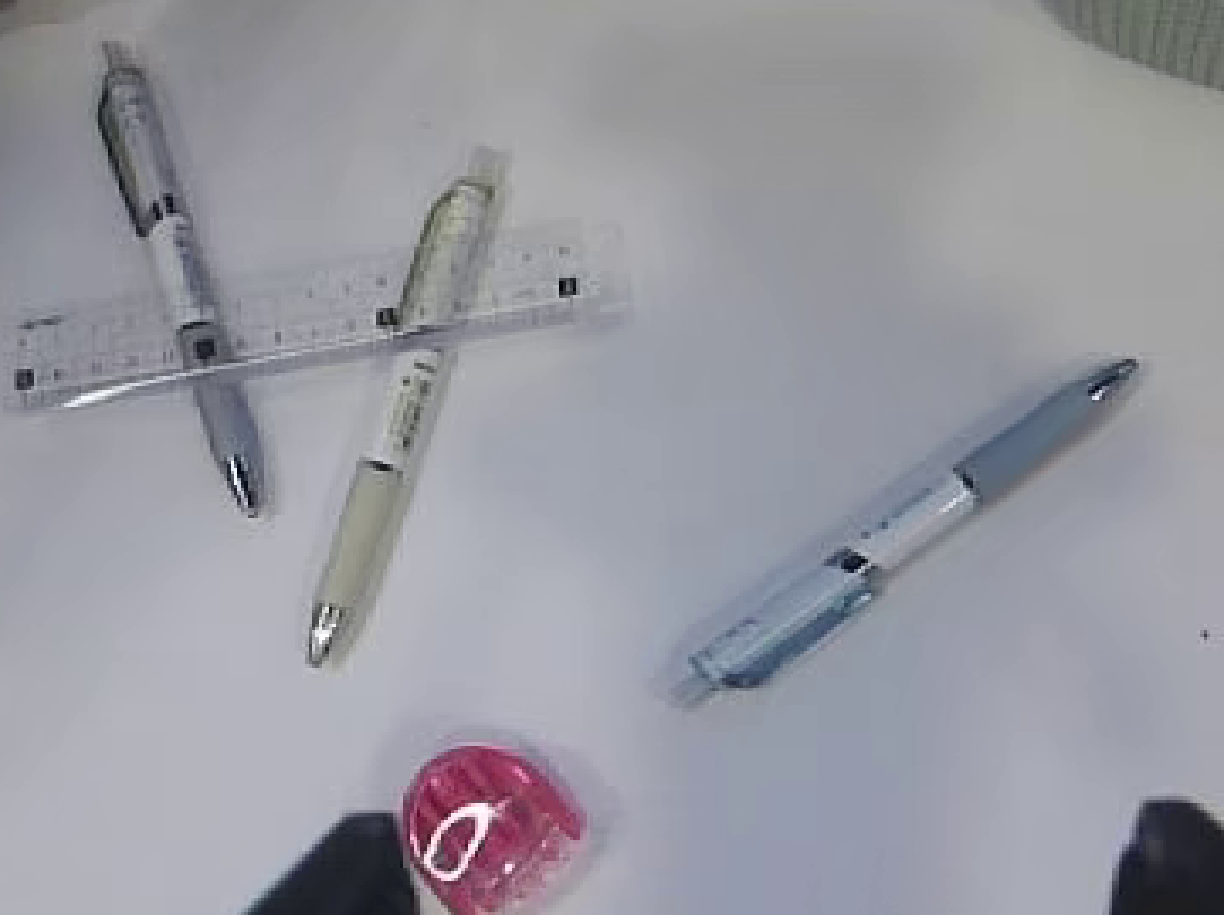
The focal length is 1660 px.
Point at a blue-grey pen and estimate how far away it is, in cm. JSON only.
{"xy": [818, 604], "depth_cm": 42.1}
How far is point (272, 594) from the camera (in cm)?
44.5
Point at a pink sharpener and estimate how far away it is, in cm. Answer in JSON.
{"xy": [486, 821], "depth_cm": 40.6}
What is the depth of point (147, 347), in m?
0.456
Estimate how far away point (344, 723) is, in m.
0.435
